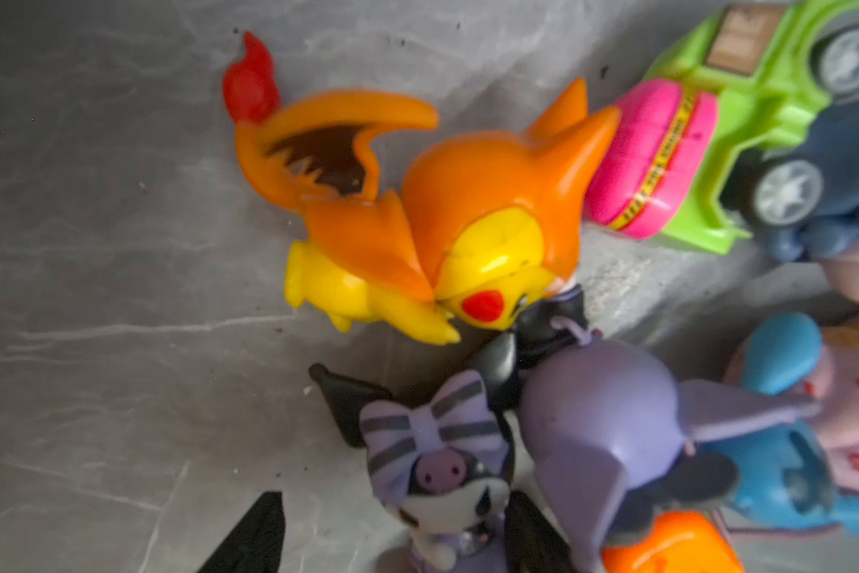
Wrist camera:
Input: What move do the gripper fingers need, in their own frame, to reach the orange dragon at column 449, row 210 (cm)?
Output: Right 0.9 cm; up 7.3 cm; forward 0.2 cm
Input: What's the spacing between the jaw tips and the bow-headed black-purple figurine at column 441, row 481 (cm)?
Output: Approx. 2.4 cm
